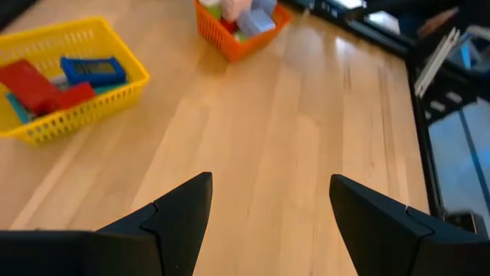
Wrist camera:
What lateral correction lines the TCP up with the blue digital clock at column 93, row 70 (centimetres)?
19.8 centimetres to the left
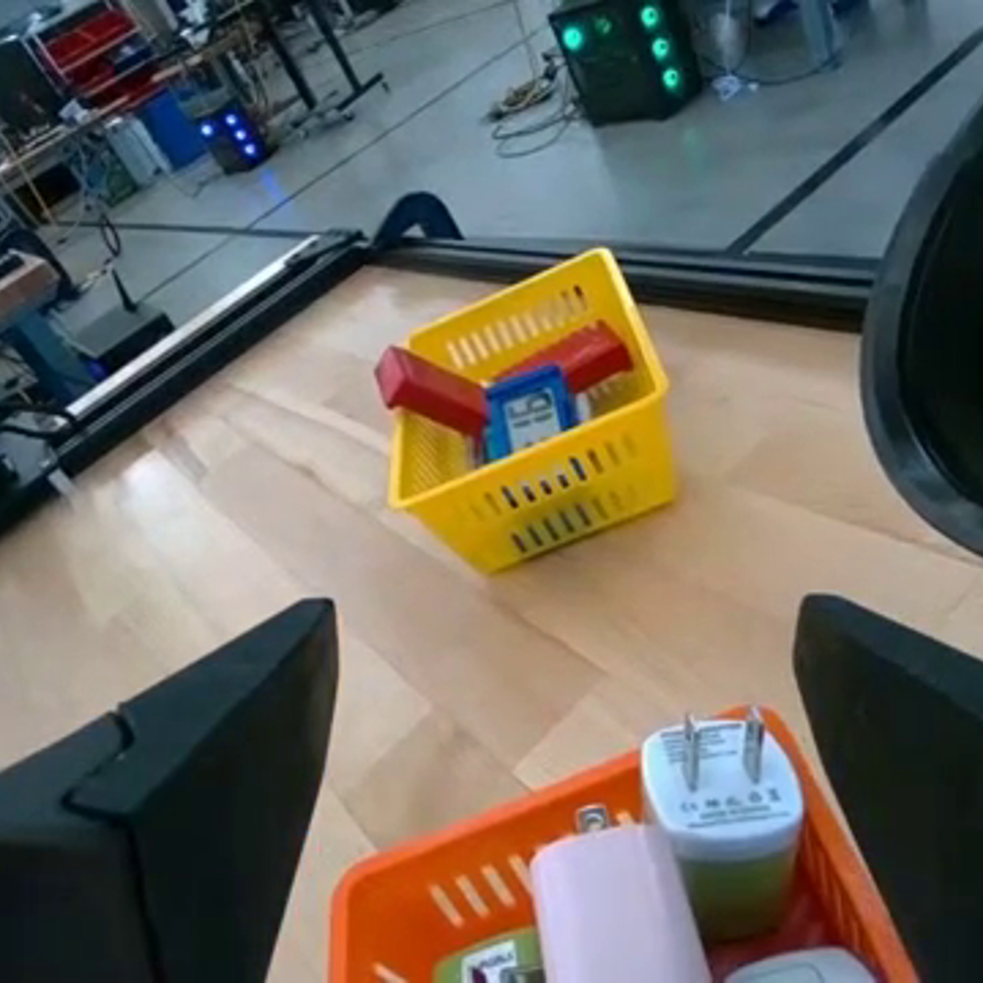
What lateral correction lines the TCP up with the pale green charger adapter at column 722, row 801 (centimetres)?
3.4 centimetres to the right
